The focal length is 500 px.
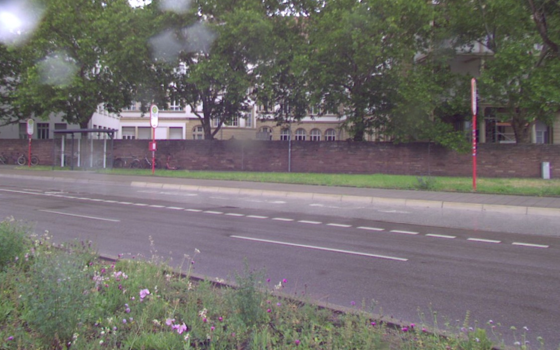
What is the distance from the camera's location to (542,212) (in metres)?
13.2

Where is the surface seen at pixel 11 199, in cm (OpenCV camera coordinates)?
(-859, 80, 1506)

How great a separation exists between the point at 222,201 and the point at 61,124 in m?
42.7

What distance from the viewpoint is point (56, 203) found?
44.8 ft

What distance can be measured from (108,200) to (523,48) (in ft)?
86.1

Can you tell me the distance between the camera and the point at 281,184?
67.5ft

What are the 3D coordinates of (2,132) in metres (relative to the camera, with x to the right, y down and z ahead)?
(-30.57, -4.42, 51.14)

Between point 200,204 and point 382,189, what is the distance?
680 centimetres

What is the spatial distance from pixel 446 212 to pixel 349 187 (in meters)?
5.12

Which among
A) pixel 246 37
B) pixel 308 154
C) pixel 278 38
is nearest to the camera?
pixel 246 37

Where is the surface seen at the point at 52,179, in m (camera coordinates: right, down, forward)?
(-11.87, 0.27, 24.70)

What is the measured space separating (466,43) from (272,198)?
3065 cm

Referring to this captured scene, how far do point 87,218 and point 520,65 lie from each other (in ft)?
103

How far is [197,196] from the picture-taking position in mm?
17536

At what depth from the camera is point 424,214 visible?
14034mm

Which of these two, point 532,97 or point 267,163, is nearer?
point 532,97

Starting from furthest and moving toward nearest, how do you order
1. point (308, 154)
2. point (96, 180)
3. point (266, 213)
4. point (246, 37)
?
point (308, 154)
point (246, 37)
point (96, 180)
point (266, 213)

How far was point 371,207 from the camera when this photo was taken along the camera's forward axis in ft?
50.0

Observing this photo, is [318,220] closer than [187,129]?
Yes

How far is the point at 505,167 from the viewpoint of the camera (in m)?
36.3

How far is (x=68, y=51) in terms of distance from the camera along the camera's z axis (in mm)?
35943

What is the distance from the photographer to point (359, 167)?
119 feet

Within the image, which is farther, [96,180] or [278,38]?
[278,38]
